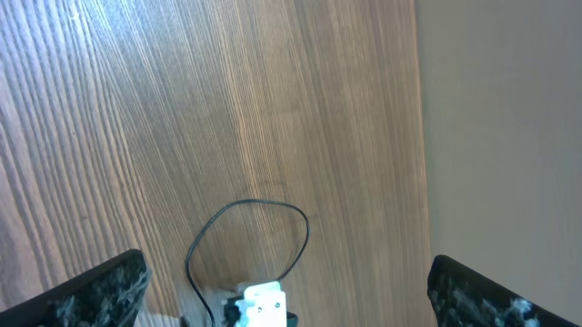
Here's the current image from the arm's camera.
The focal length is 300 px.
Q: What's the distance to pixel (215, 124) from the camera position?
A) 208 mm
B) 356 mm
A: B)
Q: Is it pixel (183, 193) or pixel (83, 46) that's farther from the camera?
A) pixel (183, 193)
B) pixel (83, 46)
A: A)
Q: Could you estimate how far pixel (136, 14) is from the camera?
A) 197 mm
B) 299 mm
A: B)
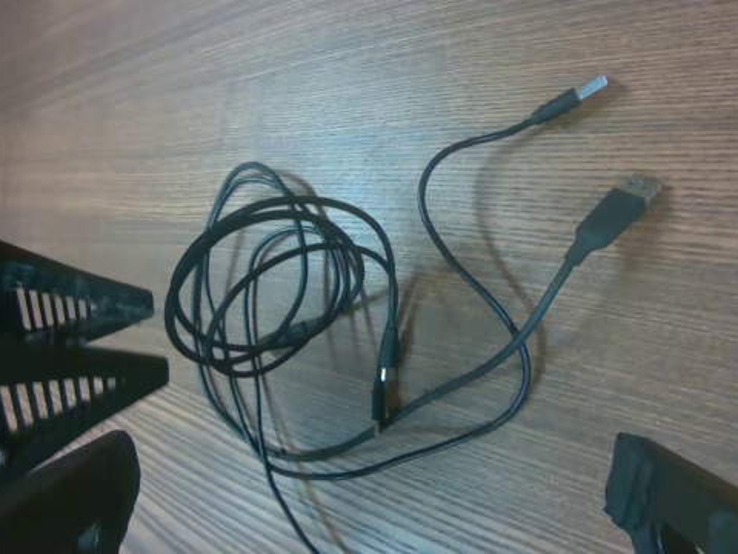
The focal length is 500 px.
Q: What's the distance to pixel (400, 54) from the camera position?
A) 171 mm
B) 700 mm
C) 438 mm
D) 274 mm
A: D)
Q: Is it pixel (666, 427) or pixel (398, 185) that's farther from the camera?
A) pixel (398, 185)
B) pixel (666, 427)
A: A)
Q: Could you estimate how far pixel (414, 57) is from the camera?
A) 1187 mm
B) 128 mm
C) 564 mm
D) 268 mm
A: D)
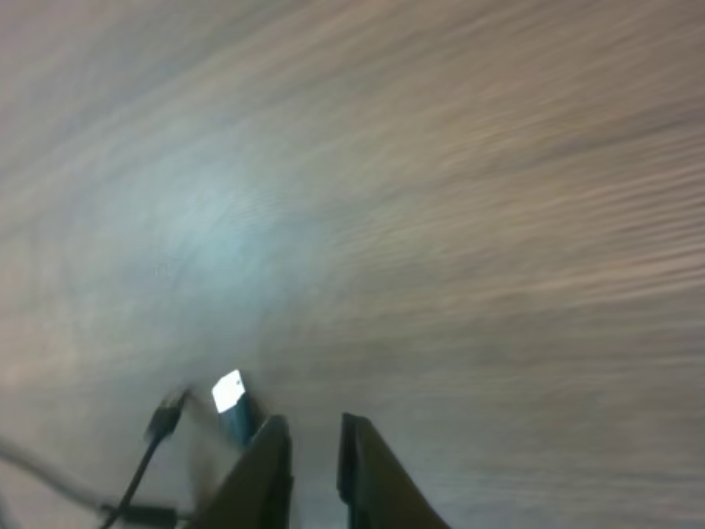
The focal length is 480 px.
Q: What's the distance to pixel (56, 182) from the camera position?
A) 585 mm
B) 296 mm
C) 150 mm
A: B)
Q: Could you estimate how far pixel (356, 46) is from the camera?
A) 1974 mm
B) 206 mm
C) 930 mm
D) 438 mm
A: B)
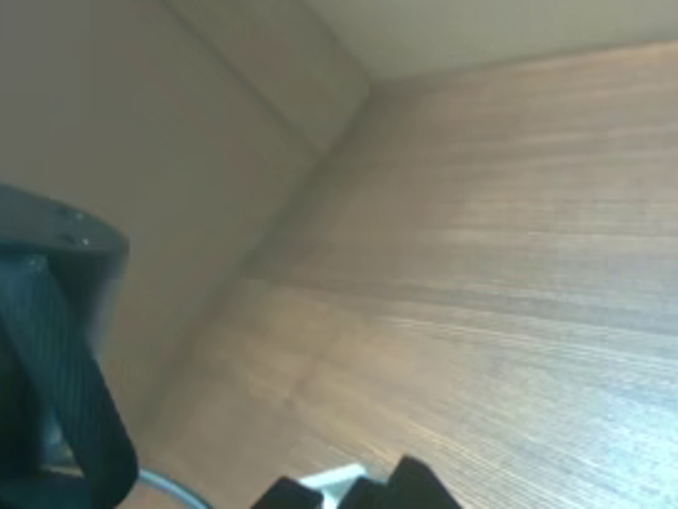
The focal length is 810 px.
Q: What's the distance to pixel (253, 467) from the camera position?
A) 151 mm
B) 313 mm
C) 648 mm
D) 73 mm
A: C)
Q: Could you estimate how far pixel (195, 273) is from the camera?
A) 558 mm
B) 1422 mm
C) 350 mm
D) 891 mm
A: D)
